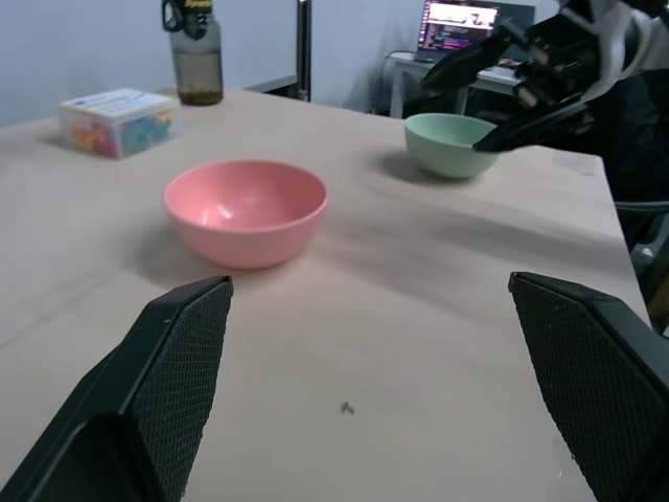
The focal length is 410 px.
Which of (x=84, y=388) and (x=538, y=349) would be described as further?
(x=538, y=349)

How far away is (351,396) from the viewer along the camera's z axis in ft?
0.81

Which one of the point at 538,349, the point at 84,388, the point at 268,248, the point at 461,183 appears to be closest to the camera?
the point at 84,388

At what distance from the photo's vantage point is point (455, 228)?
16.39 inches

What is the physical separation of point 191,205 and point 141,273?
0.236 feet

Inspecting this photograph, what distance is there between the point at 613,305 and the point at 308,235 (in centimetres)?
26.3

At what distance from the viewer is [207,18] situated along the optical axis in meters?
0.68

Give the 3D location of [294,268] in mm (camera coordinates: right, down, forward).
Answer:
(-36, 13, 343)

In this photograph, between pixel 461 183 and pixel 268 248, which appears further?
pixel 461 183

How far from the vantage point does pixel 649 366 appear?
6.0cm

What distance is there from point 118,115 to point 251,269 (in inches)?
12.98

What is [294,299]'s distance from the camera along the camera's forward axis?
12.28 inches

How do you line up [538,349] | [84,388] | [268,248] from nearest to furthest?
[84,388] < [538,349] < [268,248]

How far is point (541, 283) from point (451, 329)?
0.699 feet

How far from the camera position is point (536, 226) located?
434 mm

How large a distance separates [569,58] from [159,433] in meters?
0.34

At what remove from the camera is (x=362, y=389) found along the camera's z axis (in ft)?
0.82

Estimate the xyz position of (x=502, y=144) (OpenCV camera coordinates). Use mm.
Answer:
(130, -85, 325)

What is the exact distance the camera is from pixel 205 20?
0.68m

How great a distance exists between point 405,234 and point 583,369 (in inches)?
12.94

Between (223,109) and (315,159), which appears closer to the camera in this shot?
(315,159)

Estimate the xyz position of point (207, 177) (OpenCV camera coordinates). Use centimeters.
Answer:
(-12.0, -6.9, 38.0)

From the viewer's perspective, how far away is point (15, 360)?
0.841 ft
